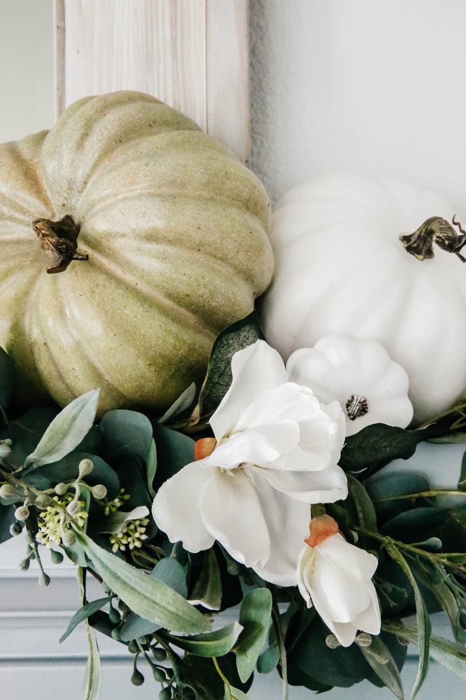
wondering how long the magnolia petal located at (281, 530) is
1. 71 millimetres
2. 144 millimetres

1

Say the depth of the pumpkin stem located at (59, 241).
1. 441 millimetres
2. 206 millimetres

1

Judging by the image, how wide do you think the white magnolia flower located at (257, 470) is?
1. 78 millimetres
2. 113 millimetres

2

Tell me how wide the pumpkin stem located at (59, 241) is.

32 millimetres

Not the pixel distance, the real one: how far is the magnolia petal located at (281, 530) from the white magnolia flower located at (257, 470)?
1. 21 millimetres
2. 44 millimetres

2

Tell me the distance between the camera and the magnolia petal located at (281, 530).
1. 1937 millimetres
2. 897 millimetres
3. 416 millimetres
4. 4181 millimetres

3

